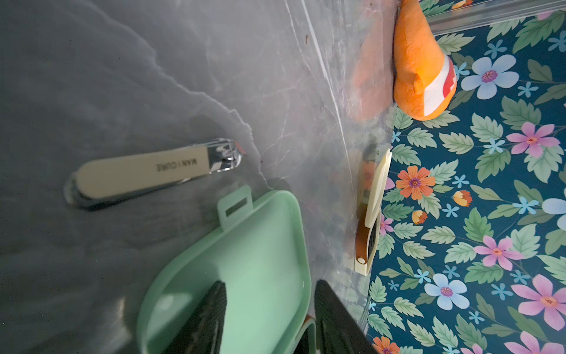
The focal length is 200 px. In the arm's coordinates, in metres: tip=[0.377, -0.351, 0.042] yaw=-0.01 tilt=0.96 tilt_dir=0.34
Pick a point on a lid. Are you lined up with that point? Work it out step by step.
Lid: pixel (245, 260)
Going straight down, the gripper lands at: (237, 270)
Offset right in the image ≈ 0.007 m
Offset up in the image ≈ 0.002 m
Image right, in the arm's axes = (cos(yaw), sin(yaw)) = (cos(-0.01), sin(-0.01)) = (1.000, -0.010)
Image up, in the arm's axes = (-sin(yaw), cos(yaw)) = (0.010, 1.000)
Move = offset right × image right + offset up × image up = 0.007 × (1.000, -0.010) + 0.002 × (0.010, 1.000) = (0.007, 0.002) m
New position = tip + move = (0.377, -0.351) + (0.007, 0.002) = (0.384, -0.349) m
Distance to move = √(0.007² + 0.002²) = 0.007 m
Lined up (within 0.02 m)? 0.007 < 0.02, so yes
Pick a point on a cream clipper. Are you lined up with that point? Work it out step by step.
Cream clipper: pixel (144, 171)
Going straight down, the gripper lands at: (237, 270)
Offset right in the image ≈ -0.040 m
Offset up in the image ≈ 0.057 m
Image right, in the arm's axes = (cos(yaw), sin(yaw)) = (cos(-0.01), sin(-0.01)) = (1.000, -0.010)
Image up, in the arm's axes = (-sin(yaw), cos(yaw)) = (0.010, 1.000)
Move = offset right × image right + offset up × image up = -0.040 × (1.000, -0.010) + 0.057 × (0.010, 1.000) = (-0.039, 0.057) m
New position = tip + move = (0.377, -0.351) + (-0.039, 0.057) = (0.338, -0.294) m
Distance to move = √((-0.039)² + 0.057²) = 0.069 m
Lined up (within 0.02 m)? 0.069 ≥ 0.02, so no
